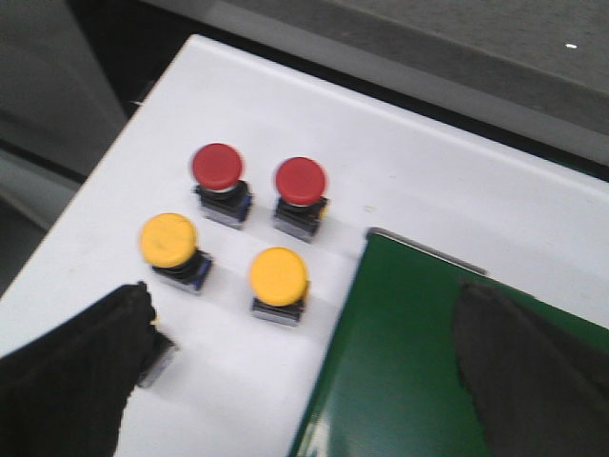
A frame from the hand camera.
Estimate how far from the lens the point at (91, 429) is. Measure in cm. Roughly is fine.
8 cm

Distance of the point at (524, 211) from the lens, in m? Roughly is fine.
0.40 m

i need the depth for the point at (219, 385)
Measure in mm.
331 mm

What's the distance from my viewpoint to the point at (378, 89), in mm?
459 mm

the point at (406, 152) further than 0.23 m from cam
Yes

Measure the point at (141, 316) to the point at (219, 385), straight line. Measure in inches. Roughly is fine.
10 in

